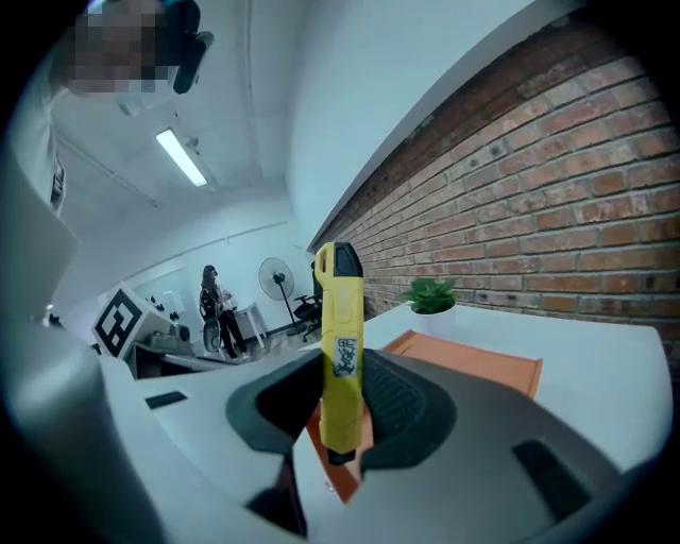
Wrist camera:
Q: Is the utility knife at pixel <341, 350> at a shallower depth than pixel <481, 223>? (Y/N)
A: Y
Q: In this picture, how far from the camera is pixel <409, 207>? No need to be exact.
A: Its depth is about 72 cm.
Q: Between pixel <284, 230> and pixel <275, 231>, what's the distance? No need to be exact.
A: About 17 cm.
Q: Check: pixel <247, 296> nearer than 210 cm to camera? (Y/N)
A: N
